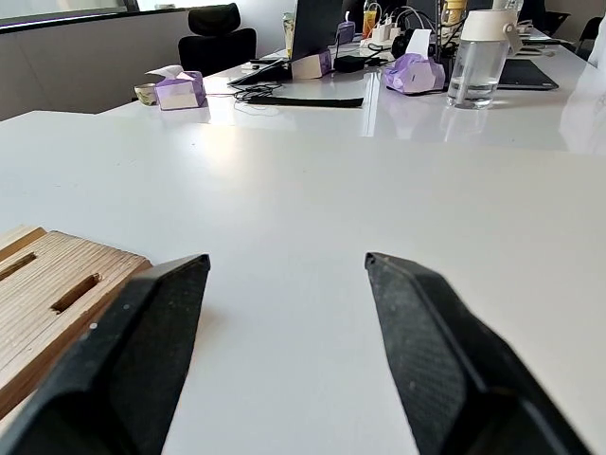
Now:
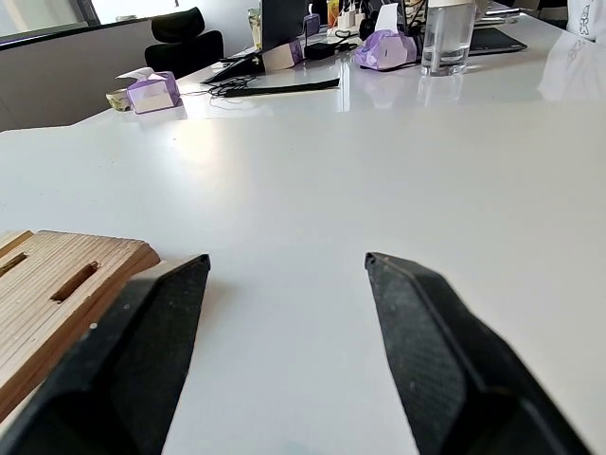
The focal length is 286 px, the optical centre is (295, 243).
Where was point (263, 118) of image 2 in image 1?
[282, 132]
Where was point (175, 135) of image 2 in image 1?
[195, 139]
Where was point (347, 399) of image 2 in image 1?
out of view
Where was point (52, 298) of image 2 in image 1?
[52, 307]
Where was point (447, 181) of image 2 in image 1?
[451, 231]
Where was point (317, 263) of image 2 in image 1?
[309, 305]
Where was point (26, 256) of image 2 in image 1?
[35, 257]
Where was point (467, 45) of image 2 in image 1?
[495, 81]
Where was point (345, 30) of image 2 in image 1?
[378, 44]
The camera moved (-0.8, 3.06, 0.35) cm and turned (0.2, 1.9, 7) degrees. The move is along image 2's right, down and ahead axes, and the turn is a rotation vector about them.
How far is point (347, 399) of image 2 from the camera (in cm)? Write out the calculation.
Match in image 1: out of view, so can't triangulate
Depth ≈ 13.7 cm
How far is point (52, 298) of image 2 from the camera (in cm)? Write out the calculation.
Match in image 1: (52, 307)
Lens distortion: small
Corrected for the turn = (52, 307) rotated by (-0.2, -1.9, -7) degrees = (45, 341)
Disparity in y = 341 − 298 = 43 px
Pixels from centre = 341 − 243 = 98 px
Depth = (focal length × move down − pixels from centre × move ahead) ÷ disparity = (286 × 3.06 − 98 × 0.35) ÷ 43 = (875.16 − 34.3) ÷ 43 = 840.86 ÷ 43 = 19.6 cm
